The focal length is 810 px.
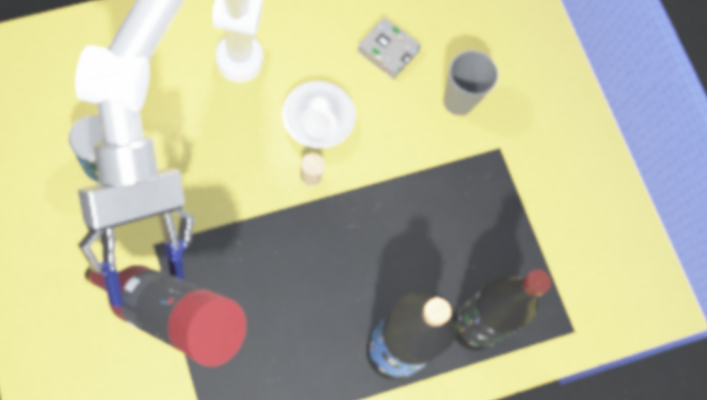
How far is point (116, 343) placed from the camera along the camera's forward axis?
122.5 cm

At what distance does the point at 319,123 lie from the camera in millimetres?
1389

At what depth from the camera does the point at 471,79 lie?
141.6cm

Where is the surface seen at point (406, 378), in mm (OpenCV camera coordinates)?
(82, 280, 1261)

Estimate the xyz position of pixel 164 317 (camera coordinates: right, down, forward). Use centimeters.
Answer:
(-20.9, 12.9, 87.7)

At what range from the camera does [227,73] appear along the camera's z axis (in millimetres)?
1379

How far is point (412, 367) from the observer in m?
1.128

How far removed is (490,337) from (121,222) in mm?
563

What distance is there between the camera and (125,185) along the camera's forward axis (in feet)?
2.964

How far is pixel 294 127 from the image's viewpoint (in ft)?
4.503

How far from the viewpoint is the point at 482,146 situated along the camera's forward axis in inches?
55.75

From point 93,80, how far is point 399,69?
2.145 ft

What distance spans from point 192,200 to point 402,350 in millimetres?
467

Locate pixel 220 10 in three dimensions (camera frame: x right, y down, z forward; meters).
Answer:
(-0.203, -0.287, 1.238)

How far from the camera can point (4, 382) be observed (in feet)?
3.882
